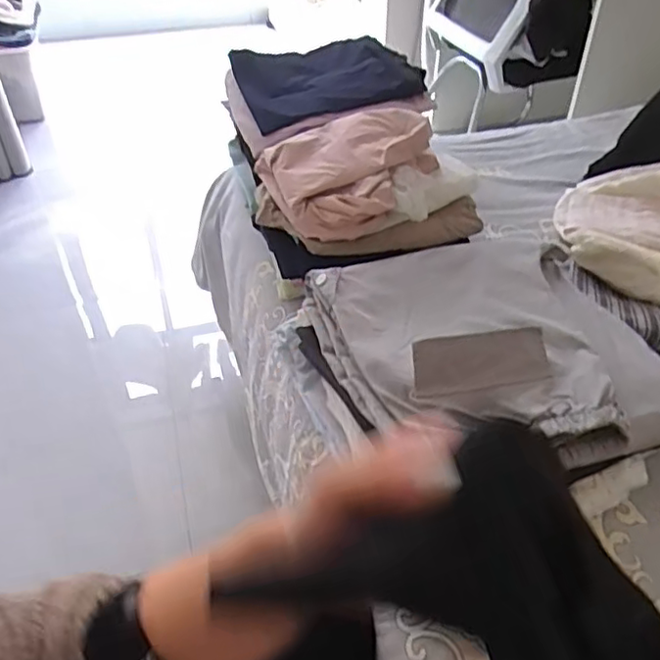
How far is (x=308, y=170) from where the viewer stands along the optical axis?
32.97 inches

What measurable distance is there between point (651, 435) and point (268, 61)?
87.7cm

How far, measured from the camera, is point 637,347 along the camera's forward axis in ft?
2.215

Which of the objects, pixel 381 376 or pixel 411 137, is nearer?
pixel 381 376

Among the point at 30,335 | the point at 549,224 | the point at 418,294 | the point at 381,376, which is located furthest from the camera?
the point at 30,335

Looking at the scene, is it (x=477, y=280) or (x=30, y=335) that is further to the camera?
(x=30, y=335)

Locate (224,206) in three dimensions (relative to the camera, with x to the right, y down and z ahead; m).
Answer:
(-0.198, -0.233, 1.171)

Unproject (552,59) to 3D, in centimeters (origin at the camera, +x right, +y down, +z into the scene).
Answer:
(64.0, -77.8, 179.1)

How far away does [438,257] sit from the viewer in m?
0.768

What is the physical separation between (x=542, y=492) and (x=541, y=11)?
5.923 ft

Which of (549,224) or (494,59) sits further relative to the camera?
(494,59)

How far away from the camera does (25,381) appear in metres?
1.775

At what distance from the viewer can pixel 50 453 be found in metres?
1.851

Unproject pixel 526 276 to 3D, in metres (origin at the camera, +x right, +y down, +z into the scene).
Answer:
(0.230, -0.063, 0.730)

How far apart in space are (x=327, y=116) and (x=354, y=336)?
1.464 feet

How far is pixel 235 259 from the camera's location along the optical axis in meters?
1.105

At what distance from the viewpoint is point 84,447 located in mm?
1867

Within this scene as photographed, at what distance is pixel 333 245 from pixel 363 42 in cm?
55.1

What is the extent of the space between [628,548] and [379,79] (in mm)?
760

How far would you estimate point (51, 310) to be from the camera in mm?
1733

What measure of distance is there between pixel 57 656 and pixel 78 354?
1.545 m

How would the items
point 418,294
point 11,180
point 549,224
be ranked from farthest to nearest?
1. point 11,180
2. point 549,224
3. point 418,294

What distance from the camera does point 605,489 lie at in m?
0.593
